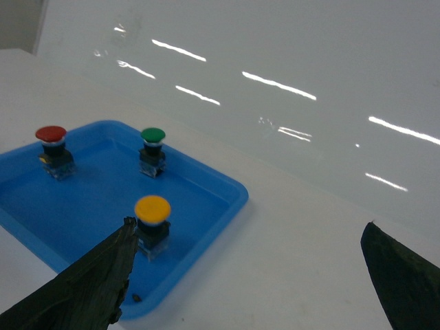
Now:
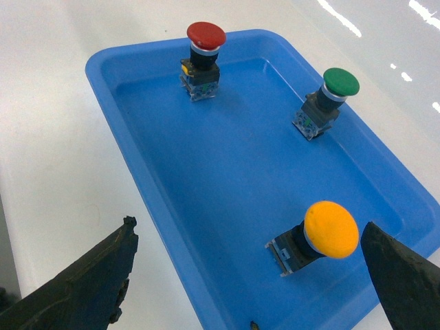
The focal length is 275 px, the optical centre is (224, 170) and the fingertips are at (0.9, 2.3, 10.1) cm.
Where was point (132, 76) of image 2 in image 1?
[1, 178]
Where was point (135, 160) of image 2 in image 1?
[19, 230]
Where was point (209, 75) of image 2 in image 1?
[64, 158]
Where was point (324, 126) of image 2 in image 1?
[158, 165]
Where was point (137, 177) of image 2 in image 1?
[24, 240]
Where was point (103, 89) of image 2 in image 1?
out of view
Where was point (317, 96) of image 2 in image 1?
[145, 148]
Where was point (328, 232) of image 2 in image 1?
[149, 210]
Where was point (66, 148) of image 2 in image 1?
out of view
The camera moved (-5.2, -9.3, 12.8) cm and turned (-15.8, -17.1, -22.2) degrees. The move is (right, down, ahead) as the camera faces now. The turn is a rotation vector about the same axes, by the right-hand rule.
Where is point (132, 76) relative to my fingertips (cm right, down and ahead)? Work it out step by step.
In image 1: (1, 178)
Lens distortion: small
Without the rotation = (1, 178) rotated by (15.8, 17.1, 22.2) degrees = (128, 44)
Shift in y = 44 - 76 = -32 px
Pixels from centre = 44 - 170 = -126 px
Depth = (focal length * move down - pixels from centre * move ahead) / shift = (275 * (-9.3) - (-126) * 12.8) / (-32) = (-2557.5 - (-1612.8)) / (-32) = -944.7 / (-32) = 29.5 cm
Right of the camera = (x - centre x) * depth / focal length = (132 - 224) * 29.5 / 275 = -9.9 cm
Down from the camera = (y - centre y) * depth / focal length = (76 - 170) * 29.5 / 275 = -10.1 cm
Offset = (right, down, depth) - fingertips = (-9.9, -10.1, 29.5) - (0.9, 2.3, 10.1) = (-10.8, -12.4, 19.4) cm
If I closed now, would that point be between the fingertips? no
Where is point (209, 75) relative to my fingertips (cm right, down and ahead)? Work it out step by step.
In image 1: (64, 158)
Lens distortion: small
Without the rotation = (64, 158) rotated by (15.8, 17.1, 22.2) degrees = (180, 43)
Shift in y = 43 - 75 = -32 px
Pixels from centre = 43 - 170 = -127 px
Depth = (focal length * move down - pixels from centre * move ahead) / shift = (275 * (-9.3) - (-127) * 12.8) / (-32) = (-2557.5 - (-1625.6)) / (-32) = -931.9 / (-32) = 29.1 cm
Right of the camera = (x - centre x) * depth / focal length = (209 - 224) * 29.1 / 275 = -1.6 cm
Down from the camera = (y - centre y) * depth / focal length = (75 - 170) * 29.1 / 275 = -10.1 cm
Offset = (right, down, depth) - fingertips = (-1.6, -10.1, 29.1) - (0.9, 2.3, 10.1) = (-2.5, -12.4, 19.0) cm
If I closed now, would that point be between the fingertips? no
